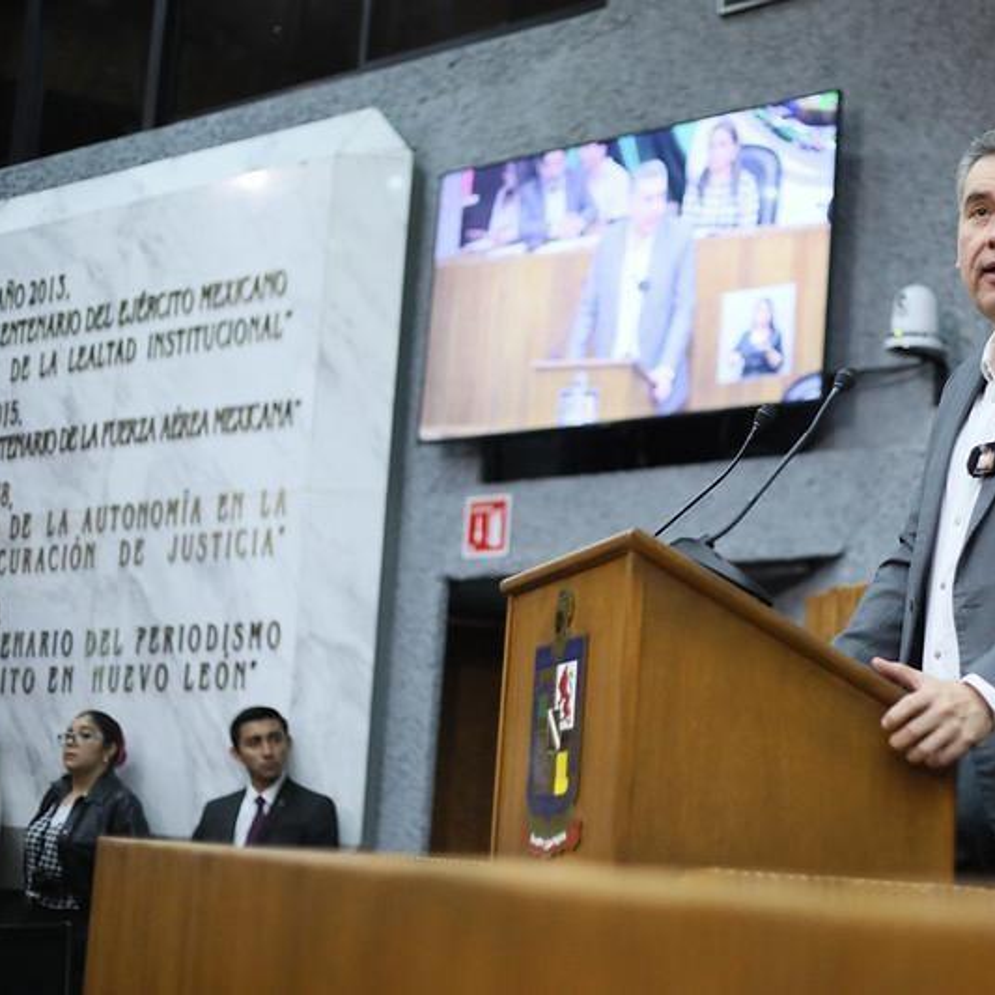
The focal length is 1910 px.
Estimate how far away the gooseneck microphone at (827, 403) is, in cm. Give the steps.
Edges: (853, 369), (712, 546)
Real span across the line of sight ≈ 31.9 cm
Apparent span = √((853 − 712)² + (546 − 369)²) = 226 px
Depth = focal length × real span / apparent span = 1910 × 31.9 / 226 = 269.6 cm
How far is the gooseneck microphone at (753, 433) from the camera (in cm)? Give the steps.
Edges: (772, 405), (662, 536)
Real span across the line of sight ≈ 24.2 cm
Apparent span = √((772 − 662)² + (536 − 405)²) = 171 px
Depth = focal length × real span / apparent span = 1910 × 24.2 / 171 = 270.3 cm
